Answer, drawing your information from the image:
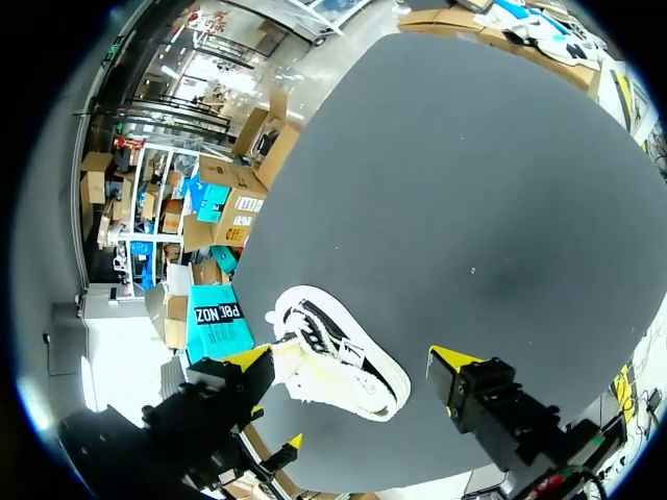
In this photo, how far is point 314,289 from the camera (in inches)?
13.91

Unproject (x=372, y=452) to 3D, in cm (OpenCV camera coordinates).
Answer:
(4.4, 33.5, 28.7)

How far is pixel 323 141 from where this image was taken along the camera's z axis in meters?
0.38

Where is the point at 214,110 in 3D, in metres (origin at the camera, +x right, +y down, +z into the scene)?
(-2.584, -2.999, 2.828)

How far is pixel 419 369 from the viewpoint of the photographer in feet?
0.83

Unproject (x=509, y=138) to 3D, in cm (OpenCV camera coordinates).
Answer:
(19.7, -15.7, 17.9)

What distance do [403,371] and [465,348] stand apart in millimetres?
91

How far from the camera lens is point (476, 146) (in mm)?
208

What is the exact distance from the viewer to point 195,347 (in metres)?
0.68

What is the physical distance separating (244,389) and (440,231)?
0.25 m

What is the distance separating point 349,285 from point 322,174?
20.9 cm

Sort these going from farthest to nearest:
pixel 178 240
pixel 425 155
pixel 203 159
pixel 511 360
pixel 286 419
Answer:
1. pixel 178 240
2. pixel 203 159
3. pixel 286 419
4. pixel 425 155
5. pixel 511 360

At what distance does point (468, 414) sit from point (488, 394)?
12 mm

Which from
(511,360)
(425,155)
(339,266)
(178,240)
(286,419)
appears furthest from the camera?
(178,240)

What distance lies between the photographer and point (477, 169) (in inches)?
8.28

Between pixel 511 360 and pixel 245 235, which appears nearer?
pixel 511 360

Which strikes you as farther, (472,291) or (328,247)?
(328,247)

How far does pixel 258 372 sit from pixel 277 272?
38.1 cm

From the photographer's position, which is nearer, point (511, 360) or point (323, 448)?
point (511, 360)

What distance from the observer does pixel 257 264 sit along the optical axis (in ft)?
1.70

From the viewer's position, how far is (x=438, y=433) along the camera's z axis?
222 mm

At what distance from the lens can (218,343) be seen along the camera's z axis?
0.45 m

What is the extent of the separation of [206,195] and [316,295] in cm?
126.9
